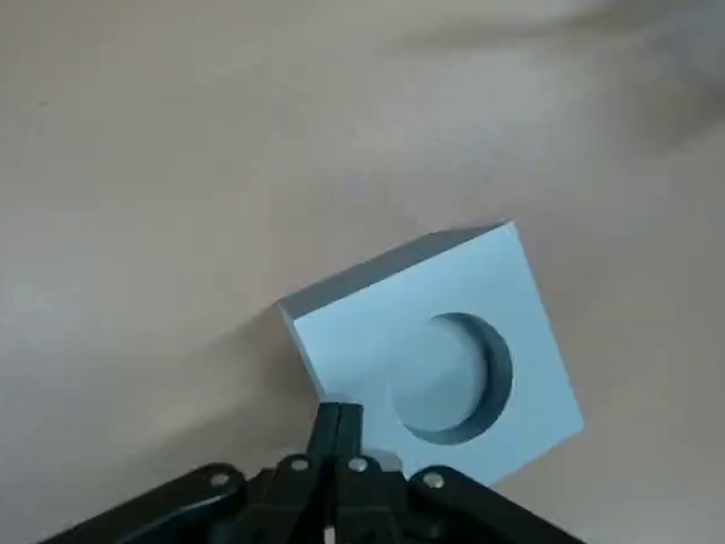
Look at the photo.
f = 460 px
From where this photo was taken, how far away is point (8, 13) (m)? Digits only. 0.195
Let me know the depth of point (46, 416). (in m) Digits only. 0.205
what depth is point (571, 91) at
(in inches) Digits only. 10.0
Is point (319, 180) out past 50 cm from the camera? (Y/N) N
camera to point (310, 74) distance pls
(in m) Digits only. 0.223
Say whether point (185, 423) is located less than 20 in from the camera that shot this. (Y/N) Y
